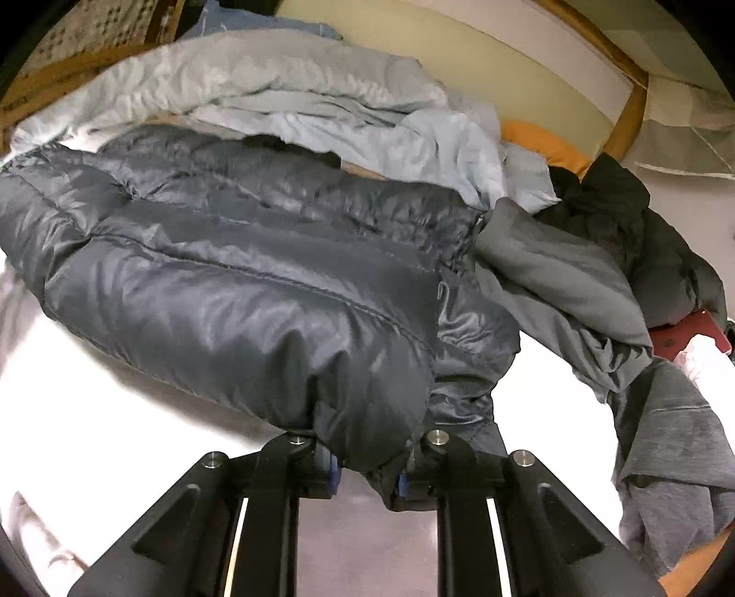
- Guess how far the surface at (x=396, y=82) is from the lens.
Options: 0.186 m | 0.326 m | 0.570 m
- 0.570 m
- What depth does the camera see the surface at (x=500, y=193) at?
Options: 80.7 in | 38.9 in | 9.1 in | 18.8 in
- 18.8 in
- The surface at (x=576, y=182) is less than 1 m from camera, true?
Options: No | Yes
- Yes
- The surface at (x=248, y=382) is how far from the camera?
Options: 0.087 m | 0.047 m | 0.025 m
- 0.087 m
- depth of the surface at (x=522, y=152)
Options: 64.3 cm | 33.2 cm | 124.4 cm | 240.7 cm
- 64.3 cm
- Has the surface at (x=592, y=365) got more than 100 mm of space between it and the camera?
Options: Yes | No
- Yes
